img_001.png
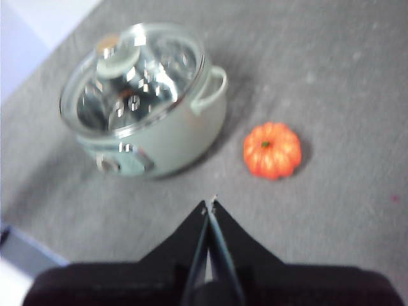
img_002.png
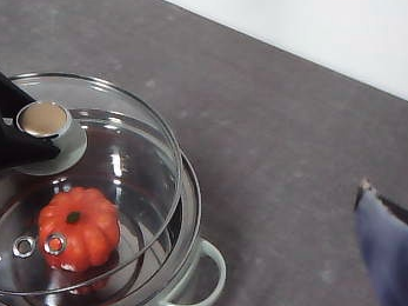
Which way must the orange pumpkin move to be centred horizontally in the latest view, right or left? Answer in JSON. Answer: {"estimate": "right"}
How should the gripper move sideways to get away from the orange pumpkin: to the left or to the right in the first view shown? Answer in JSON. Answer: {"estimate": "left"}
